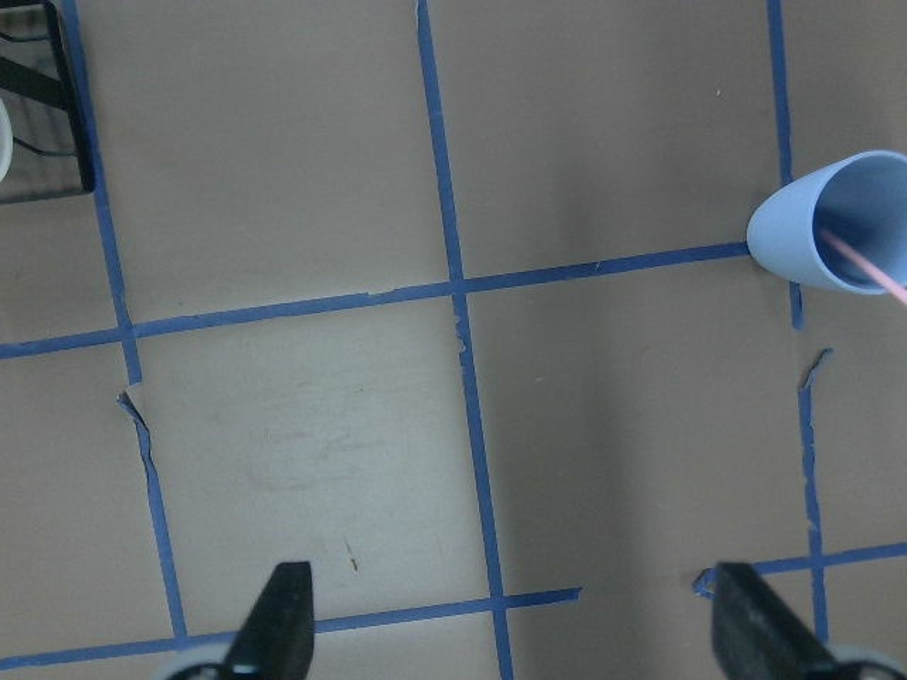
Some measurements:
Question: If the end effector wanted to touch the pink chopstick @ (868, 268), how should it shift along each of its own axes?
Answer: 24.0 centimetres right, then 7.7 centimetres up, then 25.1 centimetres forward

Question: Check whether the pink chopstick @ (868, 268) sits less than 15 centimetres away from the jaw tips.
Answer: no

